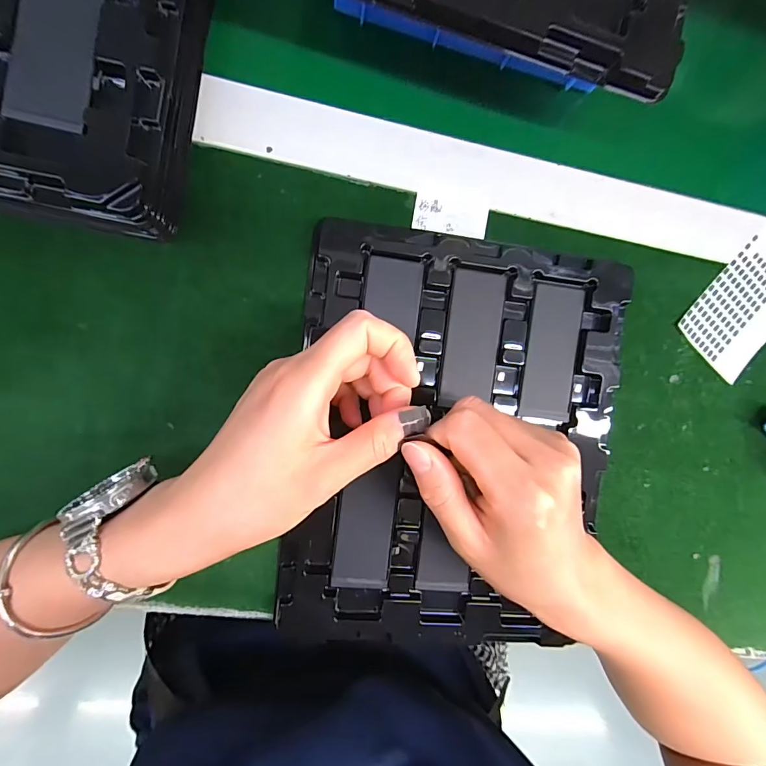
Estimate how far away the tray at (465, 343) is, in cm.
28.2
